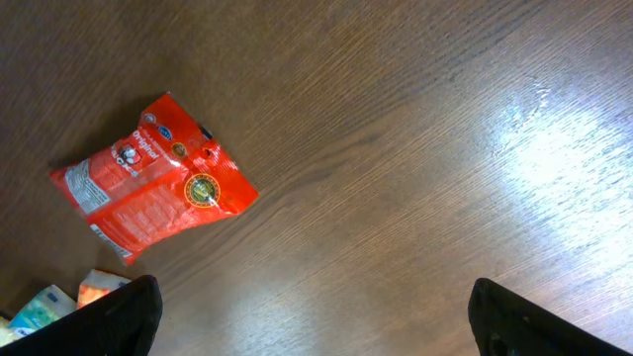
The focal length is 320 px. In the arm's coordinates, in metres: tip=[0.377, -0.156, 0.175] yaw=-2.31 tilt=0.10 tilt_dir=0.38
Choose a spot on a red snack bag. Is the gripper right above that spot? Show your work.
Red snack bag: pixel (161, 184)
Going straight down, the gripper lands at: (334, 135)
Error right in the picture ≈ -0.135 m
Error up in the picture ≈ -0.035 m
Picture right, in the arm's axes = (cos(yaw), sin(yaw)) = (cos(-2.31), sin(-2.31)) = (-0.674, -0.739)
Picture up, in the arm's axes = (-sin(yaw), cos(yaw)) = (0.739, -0.674)
Move = error right × picture right + error up × picture up = -0.135 × (-0.674, -0.739) + (-0.035) × (0.739, -0.674) = (0.065, 0.123) m
Goal = tip + move = (0.377, -0.156) + (0.065, 0.123) = (0.442, -0.033) m
Length of the move = √(0.065² + 0.123²) = 0.139 m
Lined up (within 0.02 m)? 0.139 ≥ 0.02, so no
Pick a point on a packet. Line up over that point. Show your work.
Packet: pixel (102, 282)
Going straight down, the gripper lands at: (334, 135)
Error right in the picture ≈ -0.238 m
Error up in the picture ≈ -0.162 m
Picture right, in the arm's axes = (cos(yaw), sin(yaw)) = (cos(-2.31), sin(-2.31)) = (-0.674, -0.739)
Picture up, in the arm's axes = (-sin(yaw), cos(yaw)) = (0.739, -0.674)
Move = error right × picture right + error up × picture up = -0.238 × (-0.674, -0.739) + (-0.162) × (0.739, -0.674) = (0.041, 0.285) m
Goal = tip + move = (0.377, -0.156) + (0.041, 0.285) = (0.418, 0.129) m
Length of the move = √(0.041² + 0.285²) = 0.288 m
Lined up already (within 0.02 m)? 0.288 ≥ 0.02, so no
